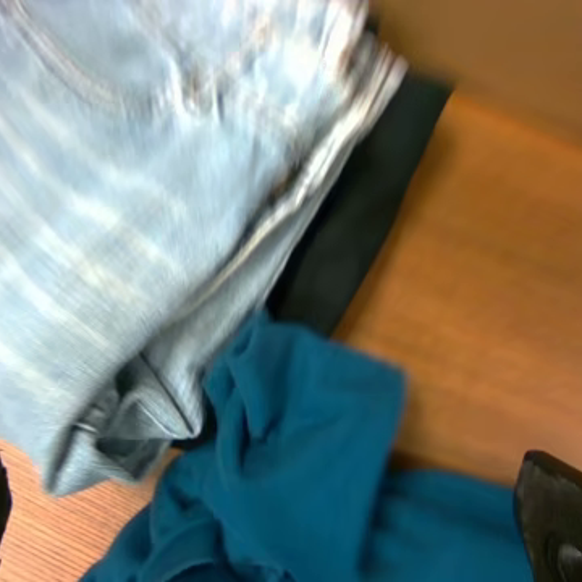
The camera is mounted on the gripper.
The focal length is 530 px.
> left/right + up/down from the gripper's centerline to the blue fabric @ 282,506
Right by 0.8 centimeters; down by 12.5 centimeters
> In this wrist-cam shot, is the black garment @ 335,253 on the left or the right side of the fingers?
Right
